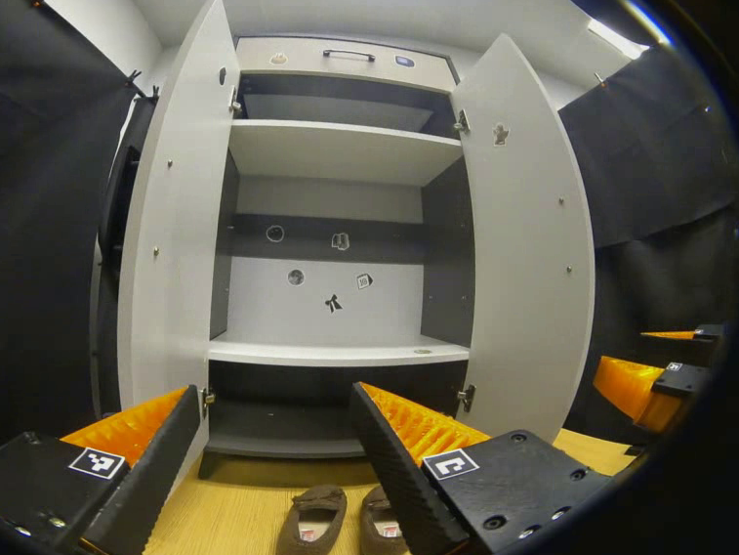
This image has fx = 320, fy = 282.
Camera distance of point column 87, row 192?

It's about 28.5 in away.

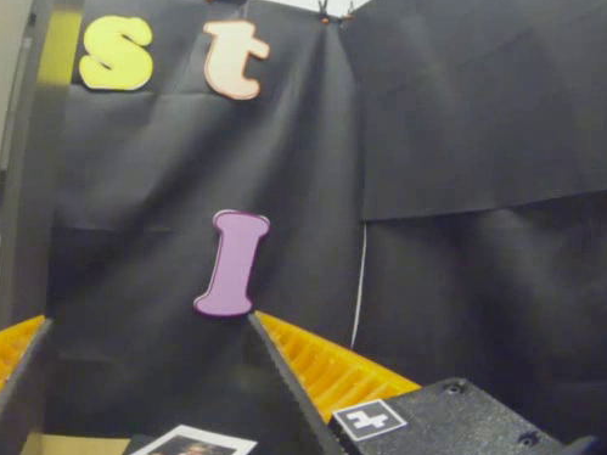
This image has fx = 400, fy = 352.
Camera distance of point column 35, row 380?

It's about 3.9 in away.

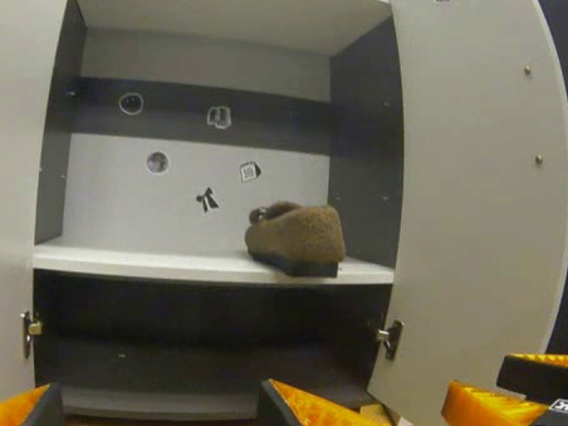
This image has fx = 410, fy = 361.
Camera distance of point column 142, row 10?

It's about 22.5 in away.

